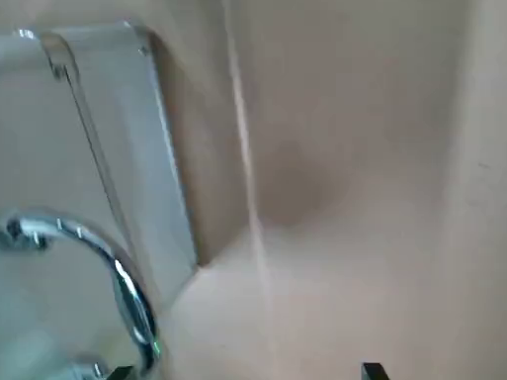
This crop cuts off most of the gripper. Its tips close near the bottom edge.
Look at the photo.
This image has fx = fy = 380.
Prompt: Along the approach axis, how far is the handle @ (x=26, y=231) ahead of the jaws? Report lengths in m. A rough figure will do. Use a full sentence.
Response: For the fingertips to be even with the handle @ (x=26, y=231), the arm must advance 0.08 m.

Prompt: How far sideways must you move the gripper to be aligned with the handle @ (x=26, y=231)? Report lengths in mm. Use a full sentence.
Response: Laterally, the handle @ (x=26, y=231) lies away from the gripper tips by 142 mm to the left.

